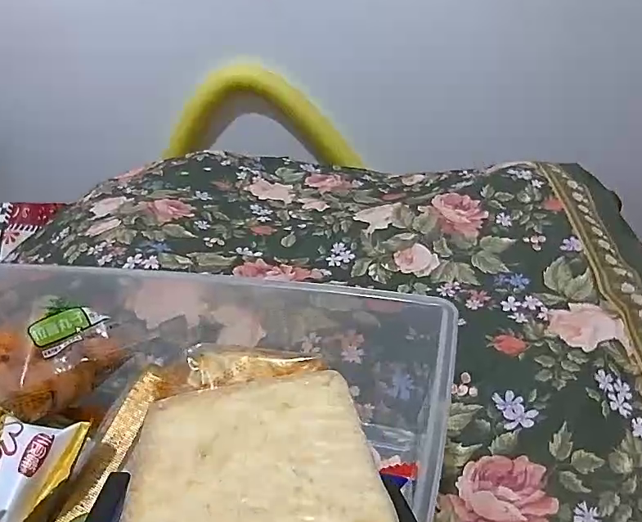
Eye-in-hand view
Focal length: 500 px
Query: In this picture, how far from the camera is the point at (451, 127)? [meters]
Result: 1.263 meters.
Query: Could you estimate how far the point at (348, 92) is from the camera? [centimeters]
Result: 123.9 centimeters.
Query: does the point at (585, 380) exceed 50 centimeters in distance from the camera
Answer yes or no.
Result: No.
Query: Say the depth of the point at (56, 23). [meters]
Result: 1.150 meters.
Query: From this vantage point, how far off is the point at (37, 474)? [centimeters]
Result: 14.1 centimeters.
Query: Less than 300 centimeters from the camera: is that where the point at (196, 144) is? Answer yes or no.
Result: Yes.
